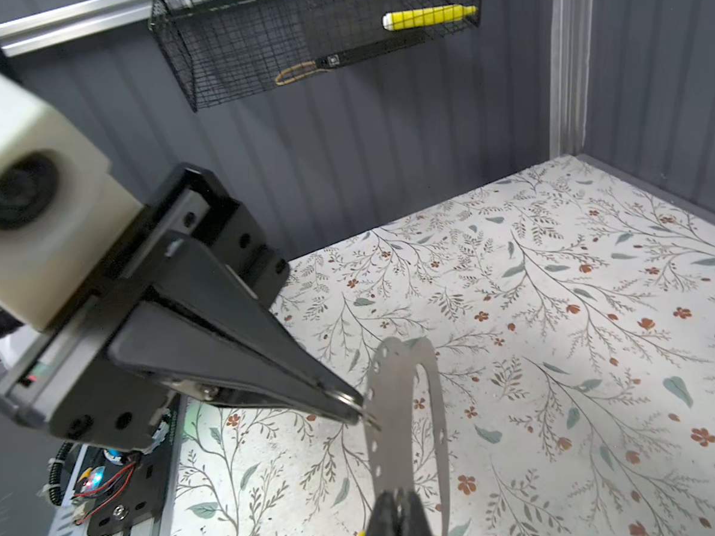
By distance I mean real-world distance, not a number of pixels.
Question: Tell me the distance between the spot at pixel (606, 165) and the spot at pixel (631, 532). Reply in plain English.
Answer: From the spot at pixel (606, 165) to the spot at pixel (631, 532) it is 59.3 centimeters.

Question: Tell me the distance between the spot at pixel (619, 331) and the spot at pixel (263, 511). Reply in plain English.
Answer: From the spot at pixel (619, 331) to the spot at pixel (263, 511) it is 39.9 centimeters.

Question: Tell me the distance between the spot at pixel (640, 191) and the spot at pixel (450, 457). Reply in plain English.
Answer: From the spot at pixel (640, 191) to the spot at pixel (450, 457) it is 49.5 centimeters.

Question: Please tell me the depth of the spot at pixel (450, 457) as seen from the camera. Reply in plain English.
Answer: The distance from the camera to the spot at pixel (450, 457) is 36.2 centimeters.

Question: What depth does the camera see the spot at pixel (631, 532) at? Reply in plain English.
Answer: In camera coordinates, the spot at pixel (631, 532) has a depth of 27.3 centimeters.

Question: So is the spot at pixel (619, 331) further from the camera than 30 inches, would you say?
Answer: no

